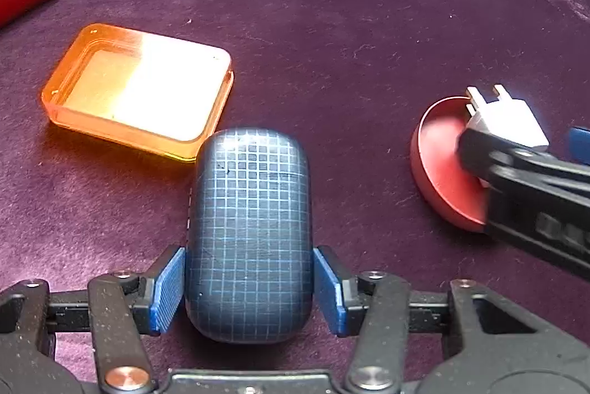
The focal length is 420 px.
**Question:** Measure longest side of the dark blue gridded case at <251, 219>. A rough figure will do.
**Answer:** ~7 cm.

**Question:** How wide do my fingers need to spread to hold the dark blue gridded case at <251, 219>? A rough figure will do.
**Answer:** ~4 cm.

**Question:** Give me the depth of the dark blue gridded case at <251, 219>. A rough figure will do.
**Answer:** ~13 cm.

